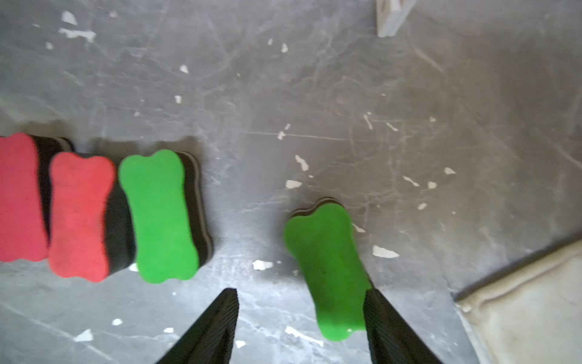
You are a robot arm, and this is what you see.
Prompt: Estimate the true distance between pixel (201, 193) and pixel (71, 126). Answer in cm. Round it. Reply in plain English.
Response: Pixel (201, 193) and pixel (71, 126) are 10 cm apart.

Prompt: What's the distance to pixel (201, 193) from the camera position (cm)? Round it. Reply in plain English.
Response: The estimated depth of pixel (201, 193) from the camera is 13 cm.

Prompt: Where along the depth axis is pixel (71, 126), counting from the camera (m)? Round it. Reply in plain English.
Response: Seen from the camera, pixel (71, 126) lies at a depth of 0.14 m.

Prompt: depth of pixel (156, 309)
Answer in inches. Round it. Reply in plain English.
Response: Measured from the camera, pixel (156, 309) is 6 in away.

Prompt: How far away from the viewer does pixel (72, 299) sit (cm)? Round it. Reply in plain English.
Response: In this image, the depth of pixel (72, 299) is roughly 14 cm.

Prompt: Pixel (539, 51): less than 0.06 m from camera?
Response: Nope.

